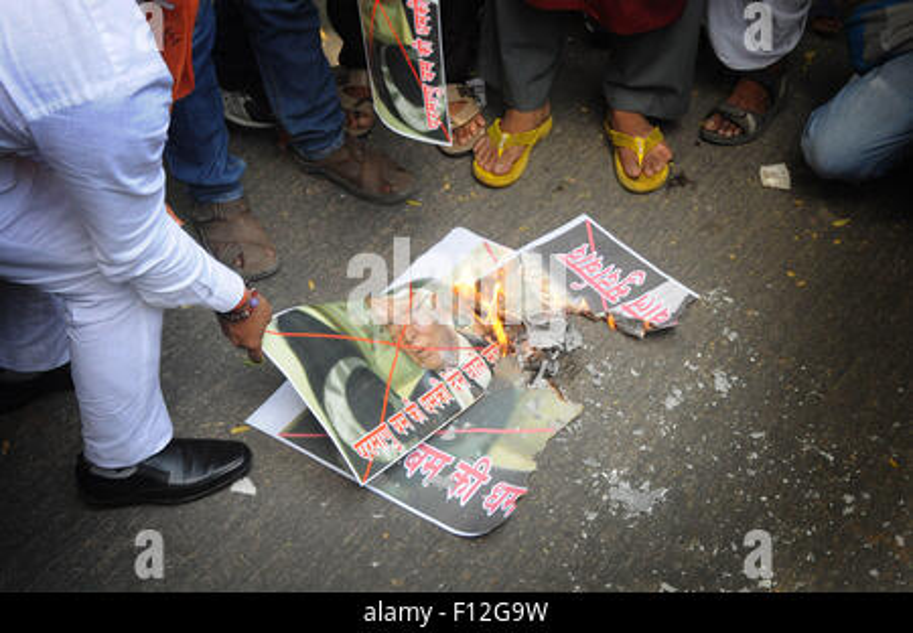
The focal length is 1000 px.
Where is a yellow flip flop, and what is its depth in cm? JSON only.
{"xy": [510, 143], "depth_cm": 195.1}
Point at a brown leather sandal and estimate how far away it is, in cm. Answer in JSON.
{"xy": [364, 173], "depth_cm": 190.6}
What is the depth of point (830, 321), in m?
1.760
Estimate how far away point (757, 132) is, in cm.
200.3
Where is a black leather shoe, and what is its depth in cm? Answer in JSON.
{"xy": [167, 473], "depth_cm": 154.5}
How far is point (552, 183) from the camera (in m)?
1.949
